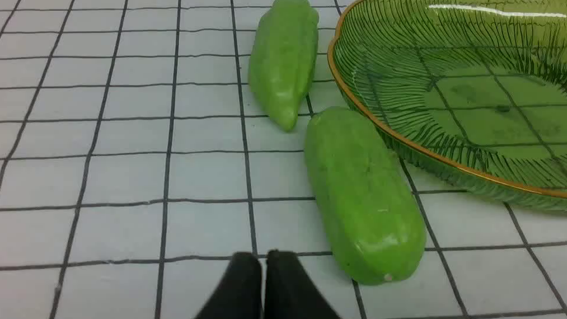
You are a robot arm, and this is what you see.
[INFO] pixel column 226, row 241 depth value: 0.275 m
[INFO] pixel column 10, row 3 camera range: 0.450 m
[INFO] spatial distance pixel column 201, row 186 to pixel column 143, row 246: 0.052 m
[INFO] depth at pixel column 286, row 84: 0.341 m
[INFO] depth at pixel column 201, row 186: 0.303 m
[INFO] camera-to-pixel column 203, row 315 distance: 0.087 m
